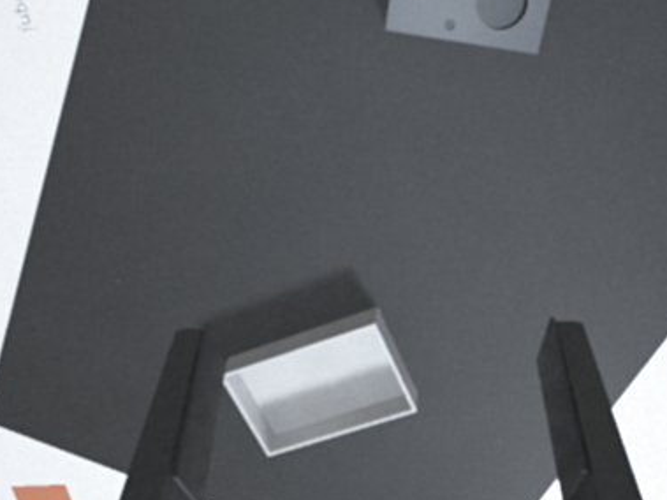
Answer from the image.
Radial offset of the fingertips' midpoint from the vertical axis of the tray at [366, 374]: 21.5 cm
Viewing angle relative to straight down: 24°
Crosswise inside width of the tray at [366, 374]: 7.4 cm
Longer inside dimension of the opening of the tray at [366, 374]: 11.8 cm
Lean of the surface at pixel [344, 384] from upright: 90°
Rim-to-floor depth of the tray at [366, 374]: 2.2 cm
